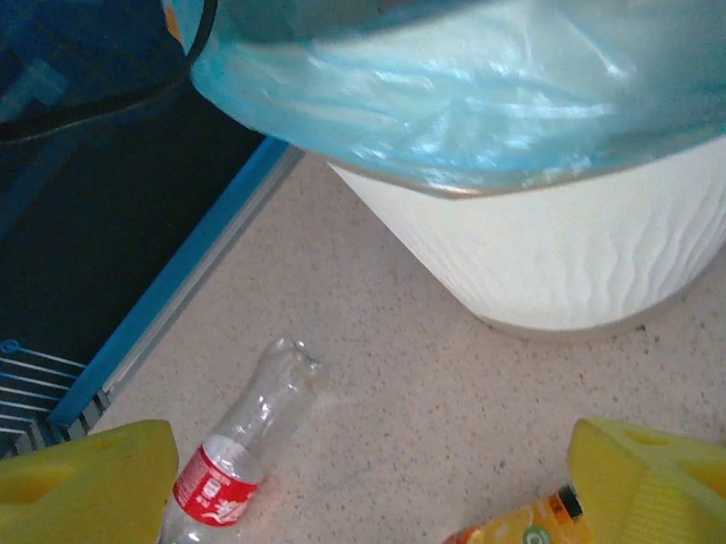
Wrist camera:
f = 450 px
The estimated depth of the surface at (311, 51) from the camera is 0.111 meters.
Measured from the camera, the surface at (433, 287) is 0.407 meters away.
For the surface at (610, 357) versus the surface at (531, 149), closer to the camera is the surface at (531, 149).
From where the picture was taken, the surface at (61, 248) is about 0.517 meters away.
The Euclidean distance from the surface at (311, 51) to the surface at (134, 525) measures 0.109 meters.
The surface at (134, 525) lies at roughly 0.078 meters from the camera.
